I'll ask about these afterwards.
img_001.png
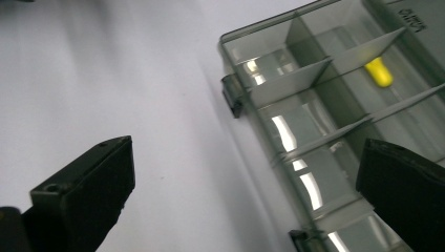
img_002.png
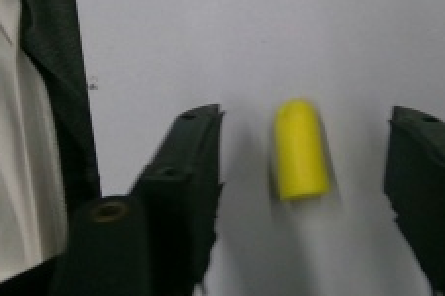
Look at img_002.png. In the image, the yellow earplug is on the right.
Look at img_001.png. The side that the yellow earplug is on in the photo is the right.
